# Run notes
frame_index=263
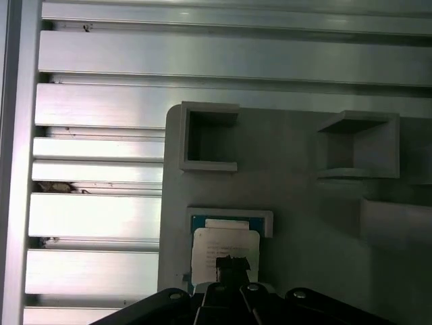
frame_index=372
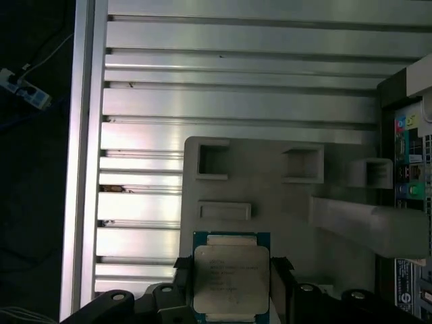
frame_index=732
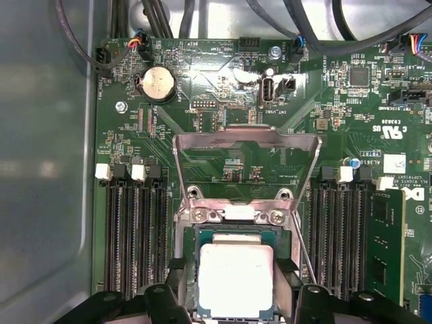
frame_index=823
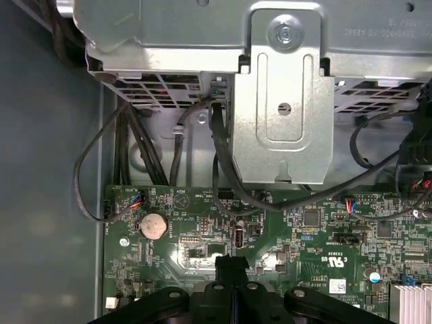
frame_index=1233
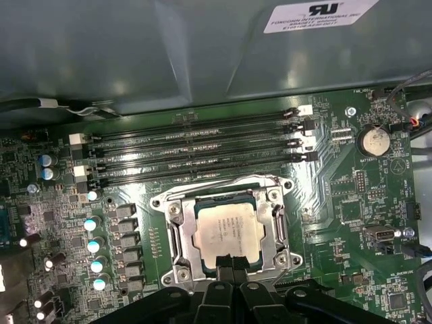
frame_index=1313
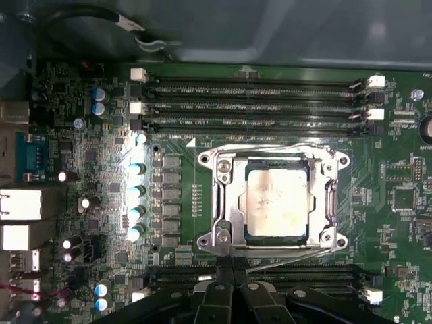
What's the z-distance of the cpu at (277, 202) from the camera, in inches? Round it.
7 inches or so.

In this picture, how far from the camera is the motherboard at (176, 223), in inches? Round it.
Looks like 7 inches.

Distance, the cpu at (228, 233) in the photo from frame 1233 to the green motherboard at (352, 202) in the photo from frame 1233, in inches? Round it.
I get 4 inches.

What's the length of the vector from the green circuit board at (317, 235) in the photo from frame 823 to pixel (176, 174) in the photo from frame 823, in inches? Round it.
roughly 5 inches

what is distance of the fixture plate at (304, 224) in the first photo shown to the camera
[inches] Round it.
Estimated at 7 inches.

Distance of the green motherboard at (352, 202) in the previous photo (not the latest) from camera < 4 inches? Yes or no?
no

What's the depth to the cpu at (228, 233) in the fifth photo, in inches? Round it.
7 inches.

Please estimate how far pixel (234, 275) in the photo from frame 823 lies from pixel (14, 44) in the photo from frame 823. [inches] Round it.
approx 6 inches

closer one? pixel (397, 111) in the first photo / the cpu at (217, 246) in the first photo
That would be the cpu at (217, 246) in the first photo.

